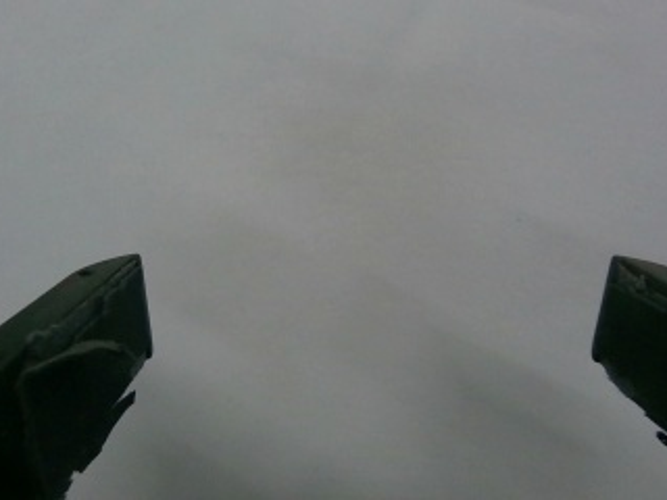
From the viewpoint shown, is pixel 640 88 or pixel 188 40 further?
pixel 188 40

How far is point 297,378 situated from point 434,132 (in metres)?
0.099

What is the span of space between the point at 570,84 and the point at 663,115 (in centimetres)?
3.3

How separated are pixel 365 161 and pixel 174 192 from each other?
0.072 m

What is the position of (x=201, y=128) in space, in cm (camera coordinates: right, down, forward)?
(-5.2, -4.8, 17.7)

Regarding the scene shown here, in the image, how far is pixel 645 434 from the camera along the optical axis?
127 millimetres

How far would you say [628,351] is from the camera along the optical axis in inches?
3.16

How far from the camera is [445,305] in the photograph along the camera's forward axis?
0.475 feet

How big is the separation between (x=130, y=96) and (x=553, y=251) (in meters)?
0.173

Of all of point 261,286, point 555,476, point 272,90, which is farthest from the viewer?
point 272,90

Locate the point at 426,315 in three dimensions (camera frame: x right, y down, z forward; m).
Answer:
(0.029, 0.021, 0.144)

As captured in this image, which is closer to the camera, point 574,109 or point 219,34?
point 574,109

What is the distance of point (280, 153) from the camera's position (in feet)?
0.557

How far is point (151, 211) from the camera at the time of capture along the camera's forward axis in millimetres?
166

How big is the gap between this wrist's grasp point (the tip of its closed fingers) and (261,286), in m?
0.051

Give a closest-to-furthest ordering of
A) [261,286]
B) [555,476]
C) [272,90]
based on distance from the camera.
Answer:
[555,476]
[261,286]
[272,90]

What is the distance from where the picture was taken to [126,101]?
0.609 feet

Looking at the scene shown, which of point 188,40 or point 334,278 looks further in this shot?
point 188,40

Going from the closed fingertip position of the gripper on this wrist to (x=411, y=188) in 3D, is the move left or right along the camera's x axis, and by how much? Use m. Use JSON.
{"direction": "right", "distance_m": 0.020}

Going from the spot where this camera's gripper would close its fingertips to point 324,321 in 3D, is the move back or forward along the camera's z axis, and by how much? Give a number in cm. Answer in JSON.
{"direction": "forward", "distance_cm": 3.4}

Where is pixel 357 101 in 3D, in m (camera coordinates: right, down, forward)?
(0.009, -0.057, 0.175)

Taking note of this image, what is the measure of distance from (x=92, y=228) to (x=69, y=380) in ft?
0.382

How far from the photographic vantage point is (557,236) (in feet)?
0.490

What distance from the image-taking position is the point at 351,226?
0.157 meters

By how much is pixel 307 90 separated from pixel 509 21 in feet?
0.280

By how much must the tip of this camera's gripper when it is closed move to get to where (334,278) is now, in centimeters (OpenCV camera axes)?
(-0.7, 0.3, 3.9)

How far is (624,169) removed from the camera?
0.155 m
